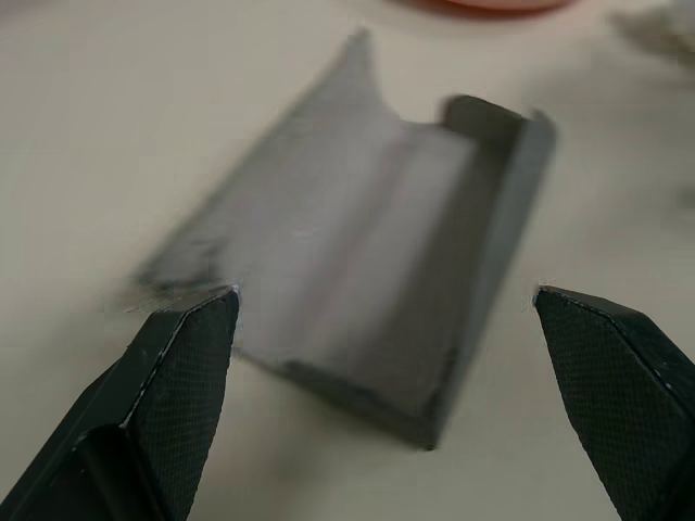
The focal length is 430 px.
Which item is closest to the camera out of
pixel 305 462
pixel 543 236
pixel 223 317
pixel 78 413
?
pixel 78 413

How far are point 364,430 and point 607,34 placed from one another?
0.298m

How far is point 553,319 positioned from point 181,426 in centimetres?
7.9

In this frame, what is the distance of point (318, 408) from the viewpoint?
153 millimetres

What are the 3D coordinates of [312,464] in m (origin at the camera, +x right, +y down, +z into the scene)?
(-0.012, 0.064, 0.136)

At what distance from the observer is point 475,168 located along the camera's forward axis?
218mm

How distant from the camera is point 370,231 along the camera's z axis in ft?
0.660

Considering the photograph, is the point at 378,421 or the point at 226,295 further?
the point at 378,421

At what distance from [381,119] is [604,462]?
0.661 feet

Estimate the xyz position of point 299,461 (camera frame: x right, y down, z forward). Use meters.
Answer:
(-0.016, 0.063, 0.135)

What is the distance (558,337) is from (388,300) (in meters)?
0.092

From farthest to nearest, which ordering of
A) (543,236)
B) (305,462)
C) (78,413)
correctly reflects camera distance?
(543,236) → (305,462) → (78,413)

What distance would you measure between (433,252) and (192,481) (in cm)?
14.3

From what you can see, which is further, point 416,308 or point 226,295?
point 416,308

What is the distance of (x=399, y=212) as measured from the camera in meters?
0.206

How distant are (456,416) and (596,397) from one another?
0.073 m

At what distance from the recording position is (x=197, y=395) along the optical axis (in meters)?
0.075

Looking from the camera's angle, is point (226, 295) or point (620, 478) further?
point (226, 295)

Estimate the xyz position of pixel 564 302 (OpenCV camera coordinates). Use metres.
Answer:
(0.046, 0.008, 0.090)

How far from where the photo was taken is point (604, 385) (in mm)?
75

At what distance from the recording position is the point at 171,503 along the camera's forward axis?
64 mm

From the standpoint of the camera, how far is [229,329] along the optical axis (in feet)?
0.320

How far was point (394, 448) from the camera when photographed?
0.143 m
